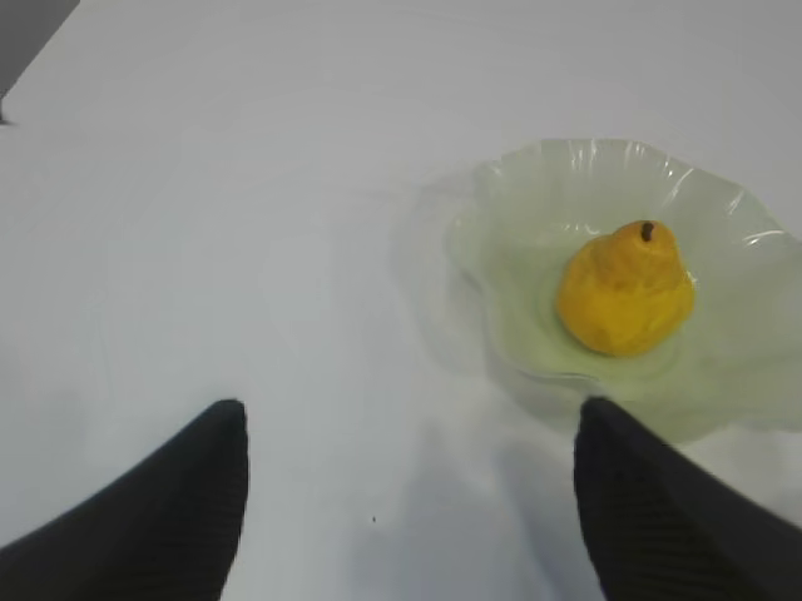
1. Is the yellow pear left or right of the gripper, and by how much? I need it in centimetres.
11.4 cm right.
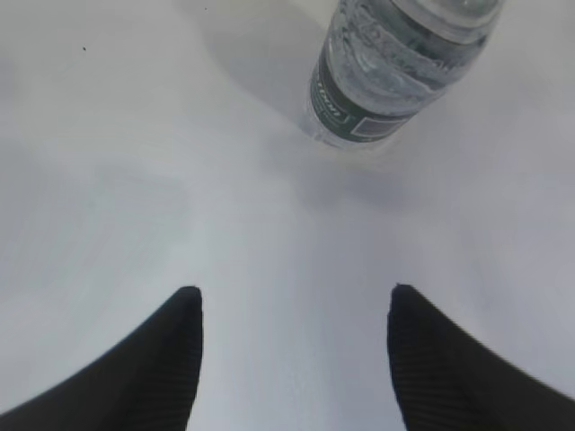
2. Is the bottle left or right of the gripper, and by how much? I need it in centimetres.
3.4 cm right.
